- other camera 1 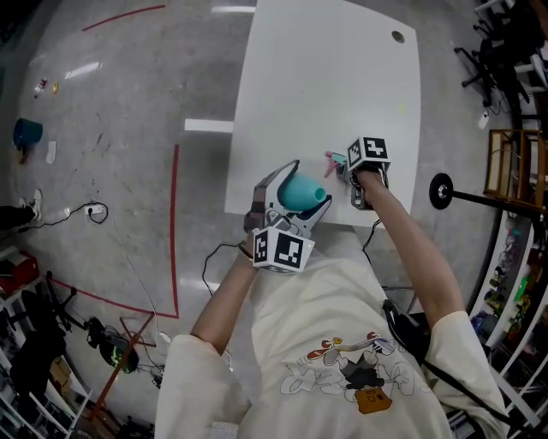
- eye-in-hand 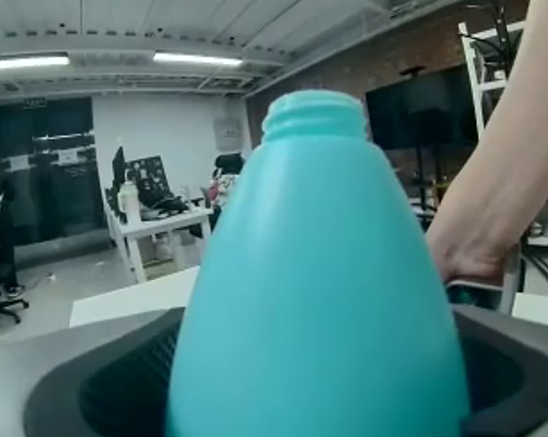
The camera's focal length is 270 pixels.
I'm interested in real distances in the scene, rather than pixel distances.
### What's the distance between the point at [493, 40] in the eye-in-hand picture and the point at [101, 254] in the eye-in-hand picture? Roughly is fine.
about 6.1 meters

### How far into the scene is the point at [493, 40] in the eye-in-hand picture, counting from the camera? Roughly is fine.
about 1.6 meters

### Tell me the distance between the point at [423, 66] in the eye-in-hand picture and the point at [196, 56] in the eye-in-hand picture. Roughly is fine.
about 2.9 meters

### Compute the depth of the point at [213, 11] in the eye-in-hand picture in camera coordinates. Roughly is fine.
about 2.8 meters

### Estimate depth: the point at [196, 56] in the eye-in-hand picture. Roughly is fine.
about 3.2 meters

